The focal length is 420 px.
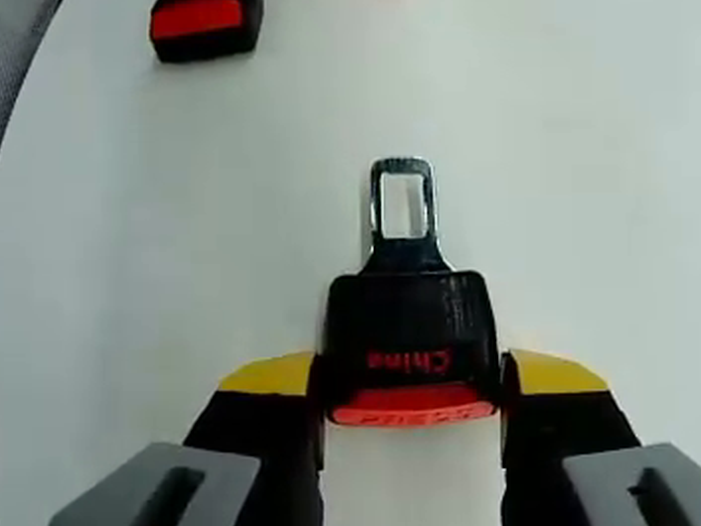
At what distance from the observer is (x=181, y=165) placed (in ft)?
0.533

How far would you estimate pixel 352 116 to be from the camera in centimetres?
16.5

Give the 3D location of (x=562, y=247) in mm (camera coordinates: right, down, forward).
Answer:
(81, -4, 147)

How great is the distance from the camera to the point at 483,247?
148mm

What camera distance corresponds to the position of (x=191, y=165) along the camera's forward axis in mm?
162

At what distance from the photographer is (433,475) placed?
0.129 meters

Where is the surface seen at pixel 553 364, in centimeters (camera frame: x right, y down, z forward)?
(5.0, 2.8, 9.7)

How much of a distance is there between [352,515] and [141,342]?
0.096 meters

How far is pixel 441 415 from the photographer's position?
0.366 feet

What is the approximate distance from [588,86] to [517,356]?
0.469 feet

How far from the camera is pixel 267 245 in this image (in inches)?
6.01

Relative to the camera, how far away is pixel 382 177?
5.99 inches

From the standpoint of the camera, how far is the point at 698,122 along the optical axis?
15.8 centimetres

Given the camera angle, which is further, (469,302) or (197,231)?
(197,231)

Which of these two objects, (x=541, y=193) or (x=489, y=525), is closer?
(x=489, y=525)

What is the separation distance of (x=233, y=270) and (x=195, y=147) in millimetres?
57

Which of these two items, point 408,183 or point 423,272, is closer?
point 423,272

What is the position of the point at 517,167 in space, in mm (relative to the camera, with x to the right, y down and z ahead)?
(67, -37, 156)

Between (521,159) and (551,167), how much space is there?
0.013 meters

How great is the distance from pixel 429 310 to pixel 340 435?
0.176 feet

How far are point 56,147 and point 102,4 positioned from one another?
0.109 metres
